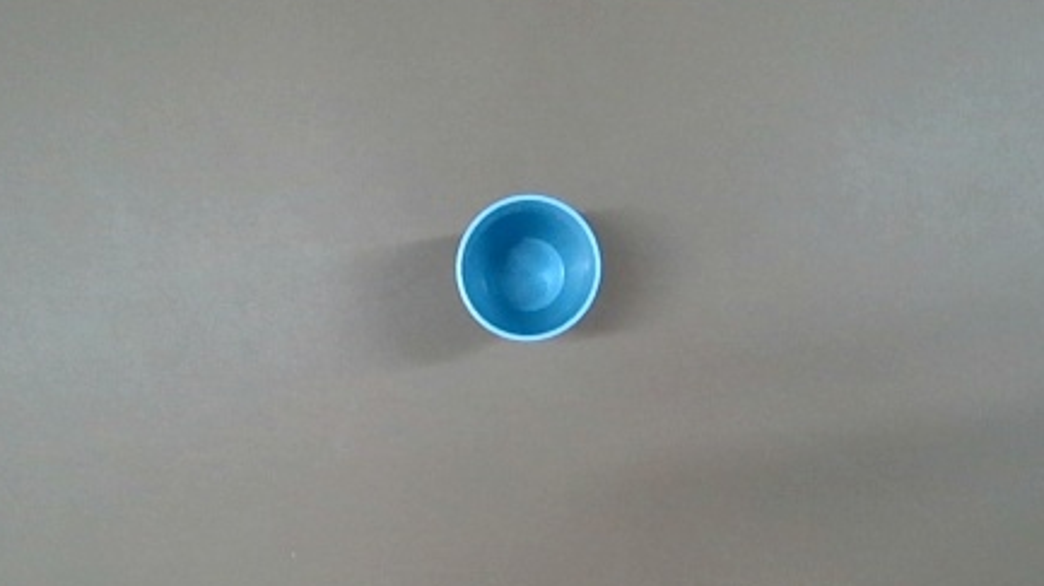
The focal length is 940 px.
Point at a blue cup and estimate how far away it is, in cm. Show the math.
Position in the image: (526, 261)
Edges: (476, 320), (580, 216)
Span in the image = √((580 - 476)² + (320 - 216)²) = 147 px
Actual span ≈ 8.6 cm
Depth = focal length · actual span / span in the image = 940 · 8.6 / 147 = 55.0 cm
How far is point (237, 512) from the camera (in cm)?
61.9
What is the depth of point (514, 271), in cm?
59.4
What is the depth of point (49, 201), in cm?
60.0
